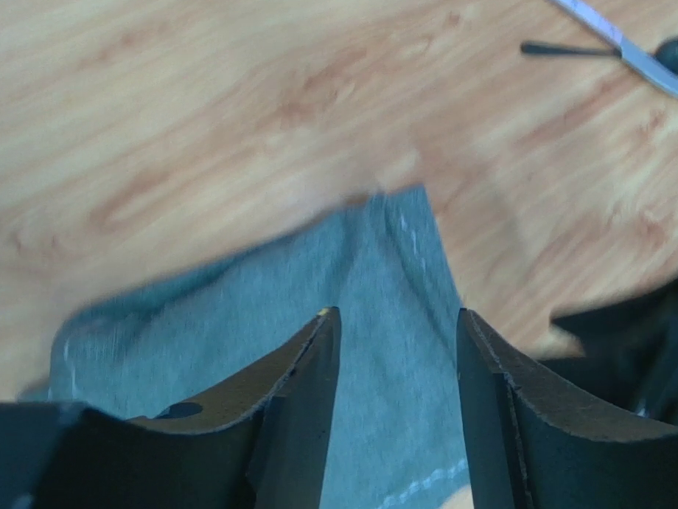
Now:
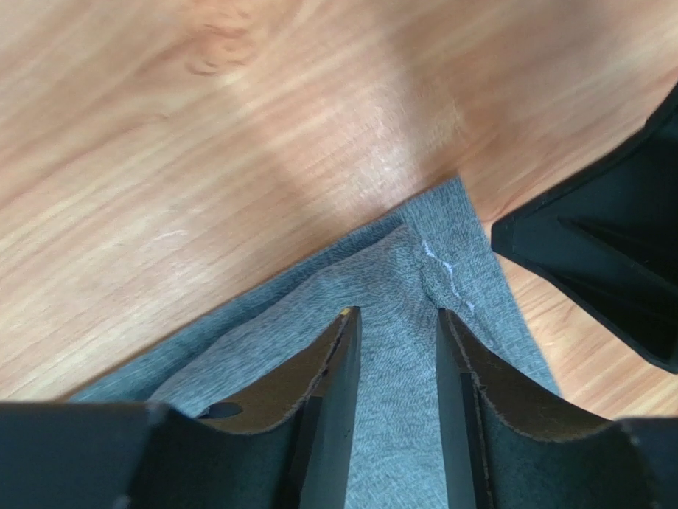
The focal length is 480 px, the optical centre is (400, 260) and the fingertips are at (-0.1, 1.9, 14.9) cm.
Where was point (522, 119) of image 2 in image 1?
[451, 157]
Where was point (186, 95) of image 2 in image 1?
[278, 136]
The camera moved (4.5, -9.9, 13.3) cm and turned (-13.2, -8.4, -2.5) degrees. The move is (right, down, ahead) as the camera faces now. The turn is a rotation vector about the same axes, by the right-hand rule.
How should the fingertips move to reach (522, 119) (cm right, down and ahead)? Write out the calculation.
Match in image 1: (451, 157)
Lens distortion: small
Without the rotation = (451, 157) rotated by (13.2, 8.4, 2.5) degrees = (539, 32)
Disparity in y = 32 − 119 = -87 px
Pixels from centre = 32 − 260 = -228 px
Depth = (focal length × move down − pixels from centre × move ahead) / disparity = (480 × (-9.9) − (-228) × 13.3) / (-87) = (-4752 − (-3032.4)) / (-87) = -1719.6 / (-87) = 19.8 cm
Right of the camera = (x − centre x) × depth / focal length = (522 − 400) × 19.8 / 480 = 5.0 cm
Down from the camera = (y − centre y) × depth / focal length = (119 − 260) × 19.8 / 480 = -5.8 cm
Offset = (right, down, depth) − fingertips = (5.0, -5.8, 19.8) − (-0.1, 1.9, 14.9) = (5.1, -7.7, 4.9) cm
If I closed now, would that point be between the fingertips? no
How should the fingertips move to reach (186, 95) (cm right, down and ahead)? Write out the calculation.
Match in image 1: (278, 136)
Lens distortion: small
Without the rotation = (278, 136) rotated by (13.2, 8.4, 2.5) degrees = (352, 9)
Disparity in x = 352 − 186 = 166 px
Pixels from centre = 352 − 400 = -48 px
Depth = (focal length × move right − pixels from centre × move ahead) / disparity = (480 × 4.5 − (-48) × 13.3) / 166 = (2160 − (-638.4)) / 166 = 2798.4 / 166 = 16.9 cm
Right of the camera = (x − centre x) × depth / focal length = (186 − 400) × 16.9 / 480 = -7.5 cm
Down from the camera = (y − centre y) × depth / focal length = (95 − 260) × 16.9 / 480 = -5.8 cm
Offset = (right, down, depth) − fingertips = (-7.5, -5.8, 16.9) − (-0.1, 1.9, 14.9) = (-7.4, -7.7, 2.0) cm
If I closed now, would that point be between the fingertips? no
